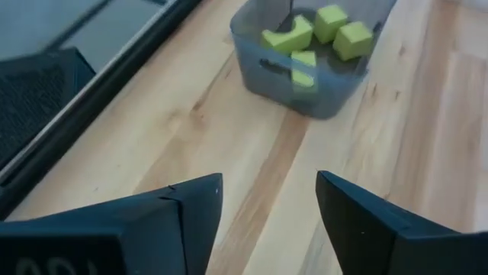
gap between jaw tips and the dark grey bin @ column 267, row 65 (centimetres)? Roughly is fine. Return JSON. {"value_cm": 16}
